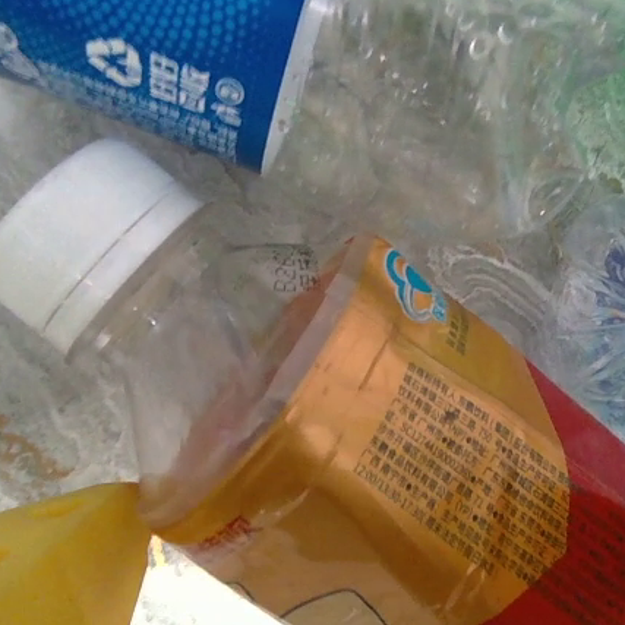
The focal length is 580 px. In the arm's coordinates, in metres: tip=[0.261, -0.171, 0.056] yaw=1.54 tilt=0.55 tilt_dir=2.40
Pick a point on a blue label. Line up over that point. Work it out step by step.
Blue label: at (180, 34)
Going straight down, the gripper lands at: (400, 514)
Offset right in the image ≈ -0.032 m
Offset up in the image ≈ 0.067 m
Image right, in the arm's axes = (cos(yaw), sin(yaw)) = (cos(1.54), sin(1.54)) = (0.031, 1.000)
Image up, in the arm's axes = (-sin(yaw), cos(yaw)) = (-1.000, 0.031)
Move = offset right · image right + offset up · image up = -0.032 · (0.031, 1.000) + 0.067 · (-1.000, 0.031) = (-0.068, -0.030) m
Goal = tip + move = (0.261, -0.171) + (-0.068, -0.030) = (0.193, -0.201) m
Distance to move = √((-0.068)² + (-0.030)²) = 0.074 m
Lined up before moving (within 0.02 m)? 0.074 ≥ 0.02, so no
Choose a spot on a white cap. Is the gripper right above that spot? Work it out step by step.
White cap: at (90, 243)
Going straight down, the gripper lands at: (400, 514)
Offset right in the image ≈ -0.043 m
Offset up in the image ≈ 0.043 m
Image right, in the arm's axes = (cos(yaw), sin(yaw)) = (cos(1.54), sin(1.54)) = (0.031, 1.000)
Image up, in the arm's axes = (-sin(yaw), cos(yaw)) = (-1.000, 0.031)
Move = offset right · image right + offset up · image up = -0.043 · (0.031, 1.000) + 0.043 · (-1.000, 0.031) = (-0.044, -0.042) m
Goal = tip + move = (0.261, -0.171) + (-0.044, -0.042) = (0.217, -0.213) m
Distance to move = √((-0.044)² + (-0.042)²) = 0.061 m
Lined up (within 0.02 m)? 0.061 ≥ 0.02, so no
